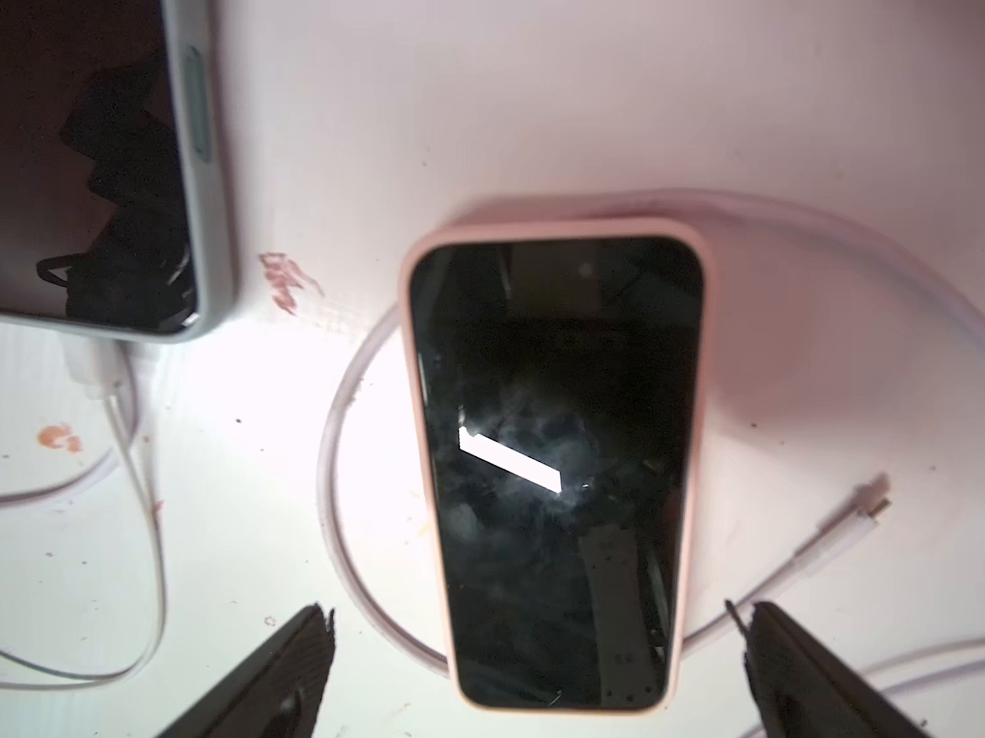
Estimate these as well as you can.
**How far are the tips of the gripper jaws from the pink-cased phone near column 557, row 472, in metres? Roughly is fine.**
Close to 0.04 m.

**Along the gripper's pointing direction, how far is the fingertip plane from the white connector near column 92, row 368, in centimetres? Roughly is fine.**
The white connector near column 92, row 368 is 4 cm ahead.

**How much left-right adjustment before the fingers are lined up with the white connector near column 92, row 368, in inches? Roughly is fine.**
I'd say 5 in to the left.

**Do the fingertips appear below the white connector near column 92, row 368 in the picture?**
Yes.

